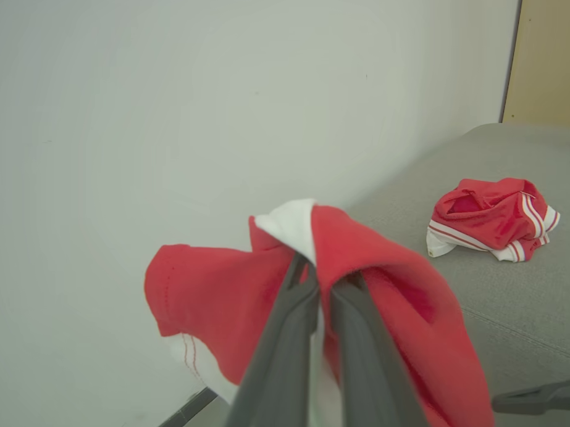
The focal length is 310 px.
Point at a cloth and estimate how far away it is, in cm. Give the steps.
Pixel: (494, 216)
Edge pixels: (432, 215), (557, 222)
Size in pixels = √((557 - 432)² + (222 - 215)²) = 125 px
Physical size ≈ 18.5 cm
Distance = focal length · physical size / size in pixels = 310 · 18.5 / 125 = 45.9 cm
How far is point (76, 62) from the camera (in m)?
0.340
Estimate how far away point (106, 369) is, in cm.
46.6
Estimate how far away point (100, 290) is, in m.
0.432
